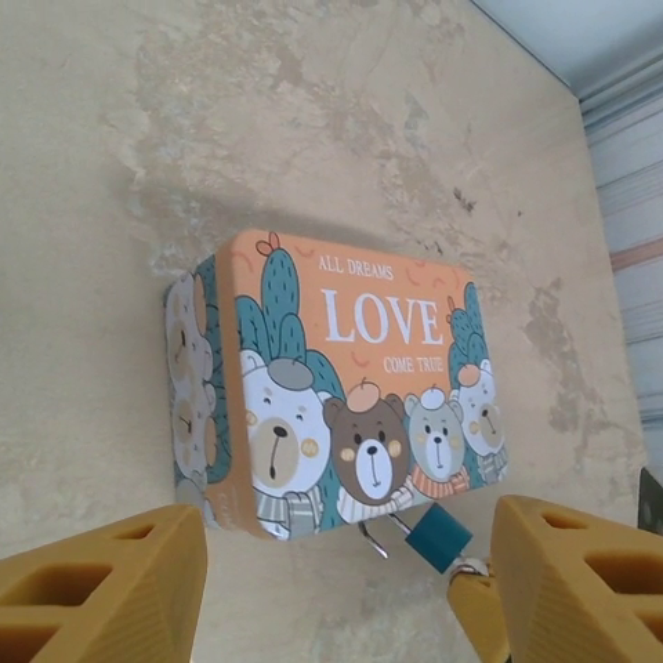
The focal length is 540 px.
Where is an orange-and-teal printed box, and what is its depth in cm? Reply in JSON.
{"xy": [334, 404], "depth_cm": 23.8}
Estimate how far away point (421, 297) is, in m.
0.296
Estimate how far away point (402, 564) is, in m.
0.339
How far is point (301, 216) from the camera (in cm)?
35.3
